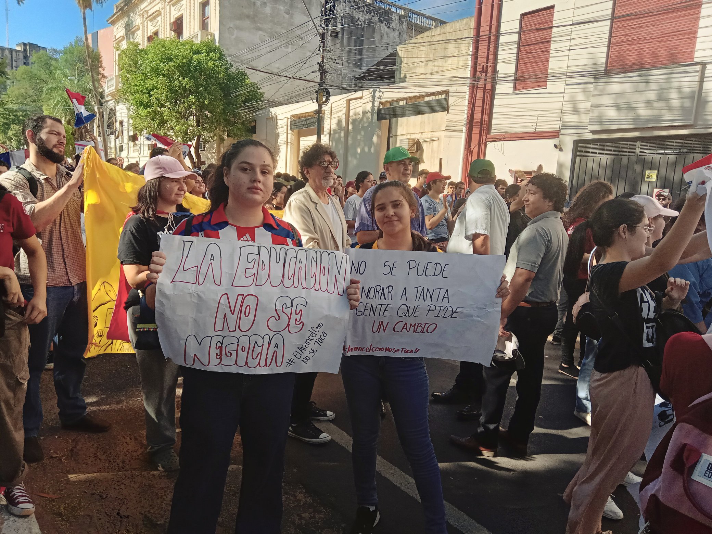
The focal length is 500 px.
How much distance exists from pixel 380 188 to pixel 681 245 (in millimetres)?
1432

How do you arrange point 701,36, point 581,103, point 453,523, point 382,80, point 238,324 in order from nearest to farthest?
point 238,324
point 453,523
point 701,36
point 581,103
point 382,80

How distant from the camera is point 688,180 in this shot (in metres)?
1.71

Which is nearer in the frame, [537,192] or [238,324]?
[238,324]

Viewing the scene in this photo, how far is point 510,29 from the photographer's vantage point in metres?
15.6

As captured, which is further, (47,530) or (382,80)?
(382,80)

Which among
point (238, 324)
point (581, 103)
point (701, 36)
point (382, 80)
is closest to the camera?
point (238, 324)

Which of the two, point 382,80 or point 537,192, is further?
point 382,80

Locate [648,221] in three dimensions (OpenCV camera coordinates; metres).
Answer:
(1.53, -0.24, 2.60)

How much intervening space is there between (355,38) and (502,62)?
12.9m

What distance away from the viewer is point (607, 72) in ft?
43.2

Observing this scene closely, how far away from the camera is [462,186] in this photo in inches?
490

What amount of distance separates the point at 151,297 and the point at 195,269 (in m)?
0.28

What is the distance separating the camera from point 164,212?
305 cm

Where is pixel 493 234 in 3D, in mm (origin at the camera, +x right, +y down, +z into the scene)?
(1198, -284, 4320)

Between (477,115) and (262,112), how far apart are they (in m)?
14.3

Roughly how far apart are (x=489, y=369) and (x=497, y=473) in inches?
27.0

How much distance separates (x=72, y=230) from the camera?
3576 millimetres

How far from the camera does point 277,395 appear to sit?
7.11 ft

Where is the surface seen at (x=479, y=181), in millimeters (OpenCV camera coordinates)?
(1161, -801, 4676)

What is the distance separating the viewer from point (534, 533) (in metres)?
2.72

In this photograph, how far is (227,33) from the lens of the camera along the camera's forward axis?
2770 centimetres

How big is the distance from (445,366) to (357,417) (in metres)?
3.11
